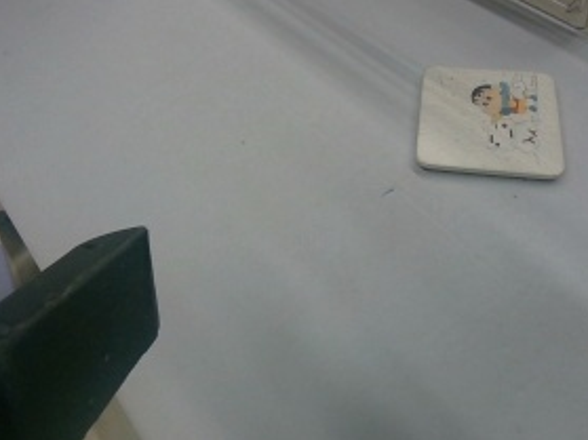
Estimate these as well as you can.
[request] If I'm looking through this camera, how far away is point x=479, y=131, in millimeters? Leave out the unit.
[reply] 184
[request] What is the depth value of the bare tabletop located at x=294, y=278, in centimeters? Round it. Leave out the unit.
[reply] 17
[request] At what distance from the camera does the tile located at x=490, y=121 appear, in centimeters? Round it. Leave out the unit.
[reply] 19
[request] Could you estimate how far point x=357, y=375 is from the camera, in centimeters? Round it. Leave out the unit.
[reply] 15
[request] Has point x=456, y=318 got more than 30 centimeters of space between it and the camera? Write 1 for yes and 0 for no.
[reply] 0
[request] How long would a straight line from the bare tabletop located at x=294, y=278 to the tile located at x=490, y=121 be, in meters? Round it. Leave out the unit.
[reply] 0.11
